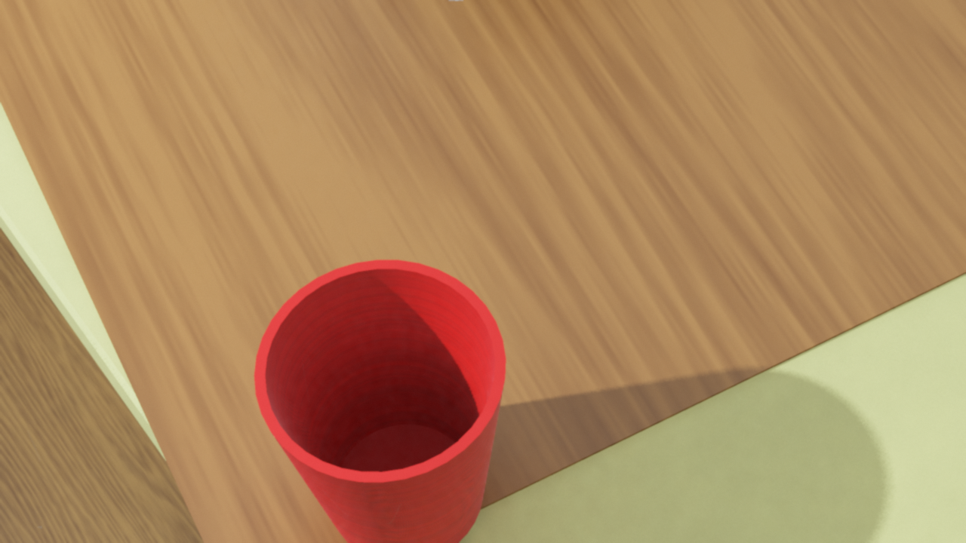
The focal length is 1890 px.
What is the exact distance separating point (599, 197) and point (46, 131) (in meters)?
0.195

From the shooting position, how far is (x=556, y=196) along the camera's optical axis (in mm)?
635

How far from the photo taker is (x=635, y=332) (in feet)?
1.988

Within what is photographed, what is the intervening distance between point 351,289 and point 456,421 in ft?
0.212

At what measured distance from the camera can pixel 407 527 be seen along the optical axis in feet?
1.753

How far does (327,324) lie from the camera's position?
1.768 ft

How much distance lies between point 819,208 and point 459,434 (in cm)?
14.7

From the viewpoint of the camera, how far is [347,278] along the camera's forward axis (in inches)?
20.83

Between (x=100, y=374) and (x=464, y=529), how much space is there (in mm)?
1048

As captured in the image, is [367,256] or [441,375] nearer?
[441,375]

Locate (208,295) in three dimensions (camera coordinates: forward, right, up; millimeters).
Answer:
(622, -90, -8)

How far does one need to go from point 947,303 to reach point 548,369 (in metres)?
0.131

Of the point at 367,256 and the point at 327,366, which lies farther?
the point at 367,256

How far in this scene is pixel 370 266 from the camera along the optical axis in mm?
529

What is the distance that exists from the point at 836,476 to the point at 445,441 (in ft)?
0.395

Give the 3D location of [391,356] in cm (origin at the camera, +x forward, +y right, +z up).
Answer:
(56.1, -2.7, -2.5)

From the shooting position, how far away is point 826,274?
614 mm

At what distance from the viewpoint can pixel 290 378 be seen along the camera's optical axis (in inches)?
21.02

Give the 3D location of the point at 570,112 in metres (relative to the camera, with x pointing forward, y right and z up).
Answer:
(0.652, 0.030, 0.055)

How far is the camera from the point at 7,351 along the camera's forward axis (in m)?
1.582

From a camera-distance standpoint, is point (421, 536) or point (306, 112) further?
point (306, 112)
